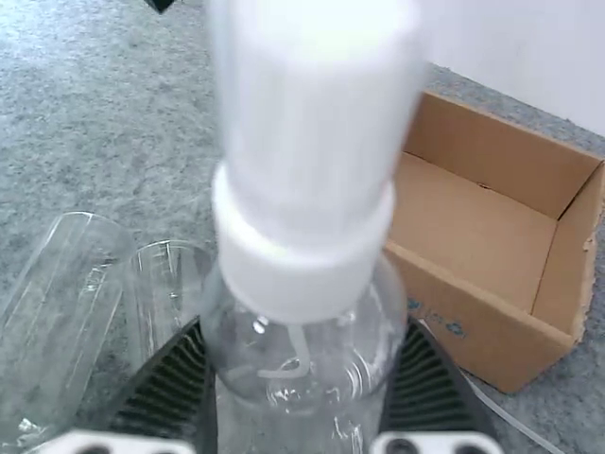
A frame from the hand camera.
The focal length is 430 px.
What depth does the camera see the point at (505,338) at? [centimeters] Approx. 19.2 cm
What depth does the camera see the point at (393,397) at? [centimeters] Approx. 9.4 cm
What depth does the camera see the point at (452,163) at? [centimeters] Approx. 31.0 cm
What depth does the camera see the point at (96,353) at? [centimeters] Approx. 19.6 cm
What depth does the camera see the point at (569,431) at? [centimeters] Approx. 20.1 cm
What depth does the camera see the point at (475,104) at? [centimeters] Approx. 39.3 cm
